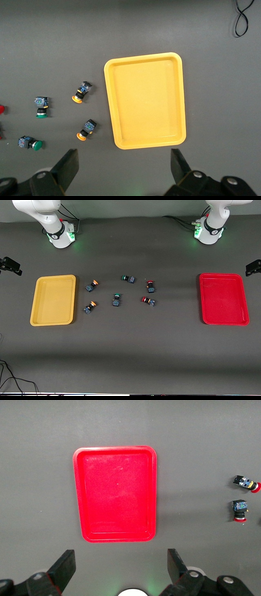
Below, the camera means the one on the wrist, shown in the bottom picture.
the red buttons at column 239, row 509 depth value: 0.550 meters
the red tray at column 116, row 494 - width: 0.269 meters
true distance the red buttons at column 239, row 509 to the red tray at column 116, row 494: 0.438 meters
